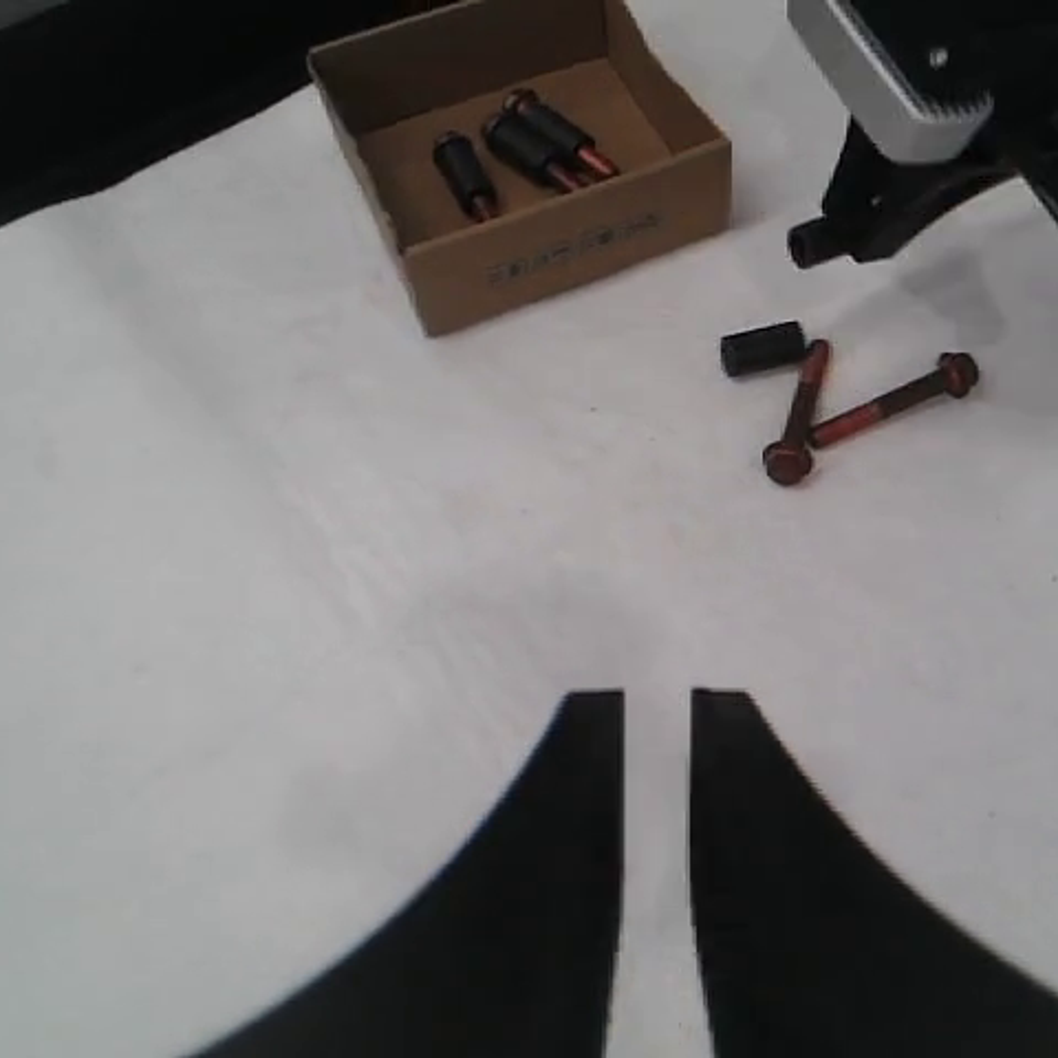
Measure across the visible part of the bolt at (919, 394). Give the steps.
Real size ≈ 7.1 cm
Endpoints: (821, 449), (975, 363)
Apparent size = √((975 - 821)² + (449 - 363)²) = 176 px
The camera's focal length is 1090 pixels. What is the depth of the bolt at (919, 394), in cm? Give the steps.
Distance = focal length × real size / apparent size = 1090 × 7.1 / 176 = 44.0 cm
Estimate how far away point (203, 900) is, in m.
0.356
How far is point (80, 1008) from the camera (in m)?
0.340
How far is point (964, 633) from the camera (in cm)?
39.1
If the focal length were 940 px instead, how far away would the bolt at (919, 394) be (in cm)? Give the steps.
Distance = focal length × real size / apparent size = 940 × 7.1 / 176 = 37.9 cm
